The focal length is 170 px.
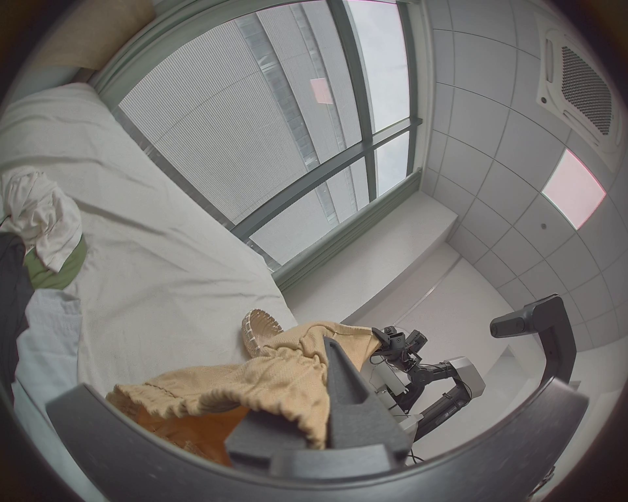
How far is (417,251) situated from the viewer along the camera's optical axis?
2062 millimetres

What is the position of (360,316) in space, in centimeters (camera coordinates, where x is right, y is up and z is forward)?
(72.4, -100.3, 245.8)

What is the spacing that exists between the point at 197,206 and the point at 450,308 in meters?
3.434

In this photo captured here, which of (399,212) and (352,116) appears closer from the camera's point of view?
(352,116)

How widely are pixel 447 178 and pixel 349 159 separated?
151.7 cm

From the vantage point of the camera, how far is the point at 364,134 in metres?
1.508

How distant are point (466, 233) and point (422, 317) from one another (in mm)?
1501

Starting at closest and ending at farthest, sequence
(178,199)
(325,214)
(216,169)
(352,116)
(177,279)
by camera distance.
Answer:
(177,279), (178,199), (216,169), (352,116), (325,214)

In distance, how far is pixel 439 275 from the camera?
8.070ft

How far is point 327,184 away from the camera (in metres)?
1.635

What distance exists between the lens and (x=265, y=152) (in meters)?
1.186

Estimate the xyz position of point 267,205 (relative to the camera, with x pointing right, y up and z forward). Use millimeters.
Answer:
(-425, 427, 1503)

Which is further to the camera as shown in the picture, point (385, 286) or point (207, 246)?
point (385, 286)

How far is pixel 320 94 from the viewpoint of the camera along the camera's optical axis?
1.046 m

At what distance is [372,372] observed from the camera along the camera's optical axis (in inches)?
85.06

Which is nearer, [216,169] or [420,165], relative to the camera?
[216,169]

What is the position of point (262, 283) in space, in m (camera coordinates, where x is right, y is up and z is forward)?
(-0.380, -0.236, 1.223)

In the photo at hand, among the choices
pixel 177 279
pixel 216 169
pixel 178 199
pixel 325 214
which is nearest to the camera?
pixel 177 279

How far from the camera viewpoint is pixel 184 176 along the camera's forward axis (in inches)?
37.05

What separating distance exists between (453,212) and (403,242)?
1.022 metres

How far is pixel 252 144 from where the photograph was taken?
1.089 meters

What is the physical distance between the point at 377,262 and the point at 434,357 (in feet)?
5.824

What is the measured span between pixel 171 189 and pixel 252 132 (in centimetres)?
68.4
